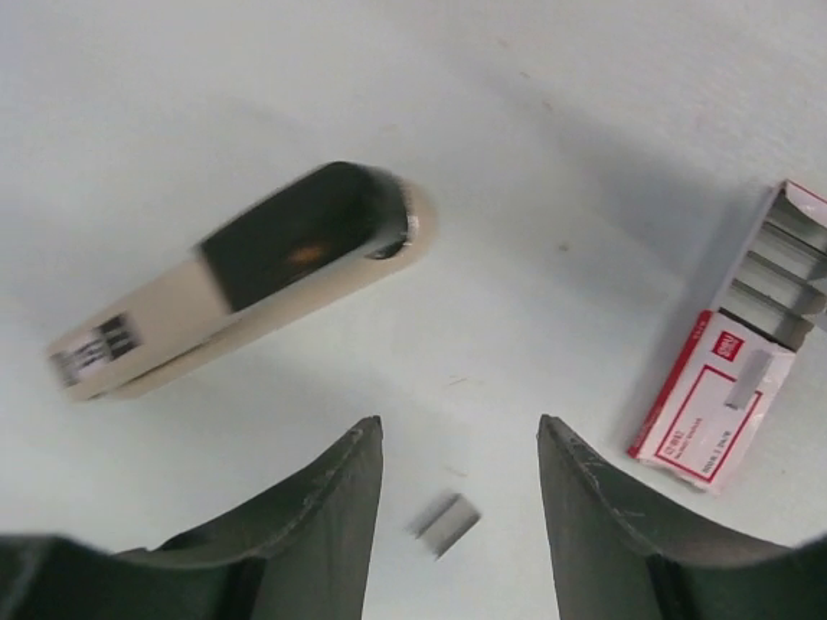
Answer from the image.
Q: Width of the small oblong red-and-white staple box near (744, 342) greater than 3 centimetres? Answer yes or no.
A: Yes.
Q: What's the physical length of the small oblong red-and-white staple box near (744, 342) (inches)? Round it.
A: 5 inches.
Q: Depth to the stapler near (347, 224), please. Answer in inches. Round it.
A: 7 inches.
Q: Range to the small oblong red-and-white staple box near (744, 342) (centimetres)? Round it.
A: 22 centimetres.
